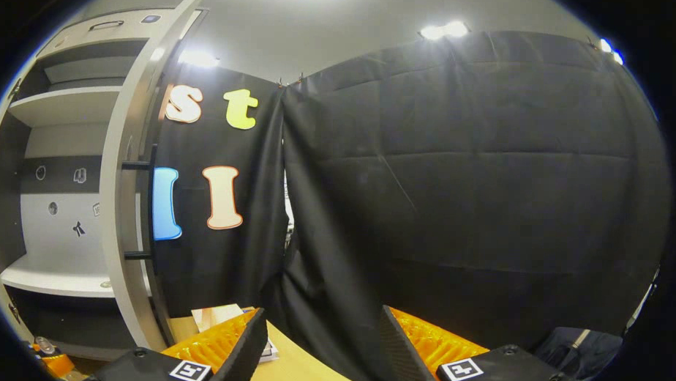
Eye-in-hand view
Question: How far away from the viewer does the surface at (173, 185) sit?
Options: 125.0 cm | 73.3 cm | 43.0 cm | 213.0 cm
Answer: 73.3 cm

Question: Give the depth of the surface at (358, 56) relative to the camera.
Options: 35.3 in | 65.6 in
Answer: 35.3 in

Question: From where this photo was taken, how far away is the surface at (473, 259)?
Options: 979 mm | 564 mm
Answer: 564 mm

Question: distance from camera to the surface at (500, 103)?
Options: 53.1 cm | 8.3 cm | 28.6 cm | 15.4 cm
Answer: 53.1 cm

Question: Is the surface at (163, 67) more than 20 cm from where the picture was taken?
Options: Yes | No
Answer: Yes

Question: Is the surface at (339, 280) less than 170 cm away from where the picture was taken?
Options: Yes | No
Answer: Yes

